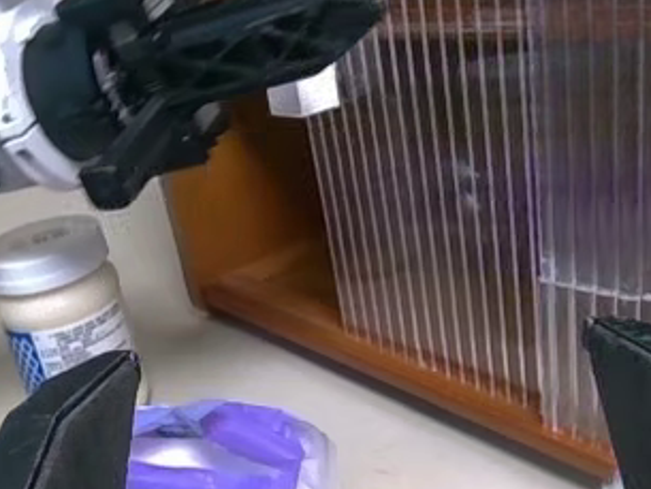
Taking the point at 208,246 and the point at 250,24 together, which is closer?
the point at 250,24

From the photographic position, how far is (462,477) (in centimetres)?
30.7

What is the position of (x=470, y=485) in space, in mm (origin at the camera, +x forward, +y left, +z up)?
(302, -52, -87)

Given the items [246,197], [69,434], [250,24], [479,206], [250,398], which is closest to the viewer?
[69,434]

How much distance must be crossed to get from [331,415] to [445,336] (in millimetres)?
64

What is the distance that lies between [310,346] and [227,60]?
178 millimetres

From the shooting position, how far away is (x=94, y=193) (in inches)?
9.88

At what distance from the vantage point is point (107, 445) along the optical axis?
3.68 inches

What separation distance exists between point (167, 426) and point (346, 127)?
137mm

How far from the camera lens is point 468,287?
1.011ft

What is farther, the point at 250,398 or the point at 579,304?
the point at 250,398

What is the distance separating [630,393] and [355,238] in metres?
0.251

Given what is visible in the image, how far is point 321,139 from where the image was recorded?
1.128 feet

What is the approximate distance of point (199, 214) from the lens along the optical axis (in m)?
0.441

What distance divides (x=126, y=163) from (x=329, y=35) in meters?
0.070

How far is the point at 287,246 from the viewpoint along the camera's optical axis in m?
0.481

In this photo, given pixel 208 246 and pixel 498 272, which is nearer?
pixel 498 272

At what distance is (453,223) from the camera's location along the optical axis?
12.00 inches

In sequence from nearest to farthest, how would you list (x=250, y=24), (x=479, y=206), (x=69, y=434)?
(x=69, y=434), (x=250, y=24), (x=479, y=206)

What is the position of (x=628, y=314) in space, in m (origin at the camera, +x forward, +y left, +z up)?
(0.263, -0.092, -0.022)

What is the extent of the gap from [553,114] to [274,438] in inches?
5.09

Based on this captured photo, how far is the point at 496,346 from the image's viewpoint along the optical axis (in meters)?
0.306

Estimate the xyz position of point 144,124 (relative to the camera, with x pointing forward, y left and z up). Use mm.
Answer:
(249, 54, 35)
